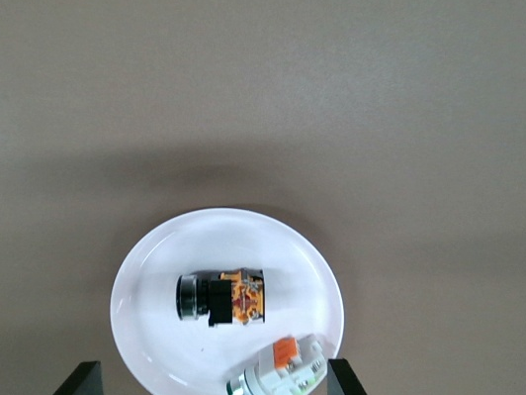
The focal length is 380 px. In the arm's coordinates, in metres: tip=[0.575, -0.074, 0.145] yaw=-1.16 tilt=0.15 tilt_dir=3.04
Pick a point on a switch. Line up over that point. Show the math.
Switch: pixel (222, 297)
Spot straight below the gripper: (237, 258)
Error right in the picture ≈ -0.009 m
Error up in the picture ≈ -0.021 m
Picture right, in the arm's axes = (cos(yaw), sin(yaw)) = (cos(-1.16), sin(-1.16)) = (0.399, -0.917)
Picture up, in the arm's axes = (-sin(yaw), cos(yaw)) = (0.917, 0.399)
Move = error right × picture right + error up × picture up = -0.009 × (0.399, -0.917) + (-0.021) × (0.917, 0.399) = (-0.023, 0.000) m
Goal = tip + move = (0.575, -0.074) + (-0.023, 0.000) = (0.552, -0.074) m
Distance to move = √((-0.023)² + 0.000²) = 0.023 m
Lined up before the move (within 0.02 m)? 0.023 ≥ 0.02, so no
